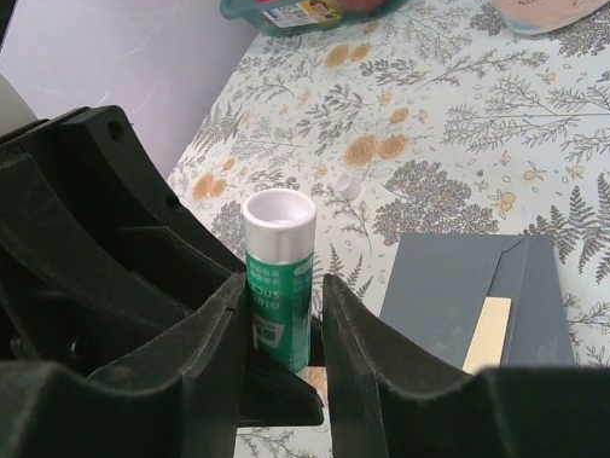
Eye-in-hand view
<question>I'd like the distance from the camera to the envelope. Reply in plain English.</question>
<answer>The estimated depth of the envelope from the camera is 0.383 meters.</answer>
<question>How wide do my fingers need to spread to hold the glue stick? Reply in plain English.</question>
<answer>The glue stick has a width of 0.018 meters.</answer>
